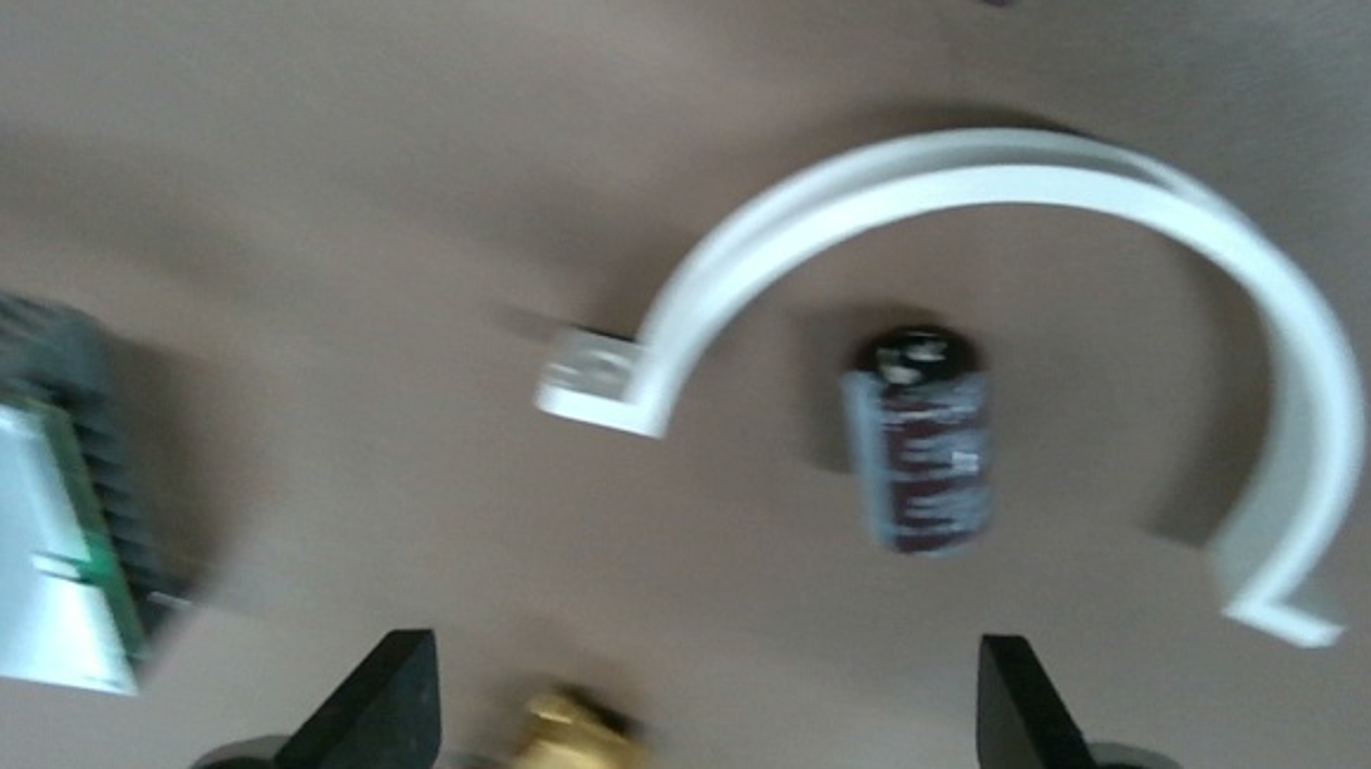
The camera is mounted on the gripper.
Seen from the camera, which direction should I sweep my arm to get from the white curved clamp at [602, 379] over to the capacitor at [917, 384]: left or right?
right
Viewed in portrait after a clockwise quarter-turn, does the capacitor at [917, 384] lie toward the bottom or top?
bottom
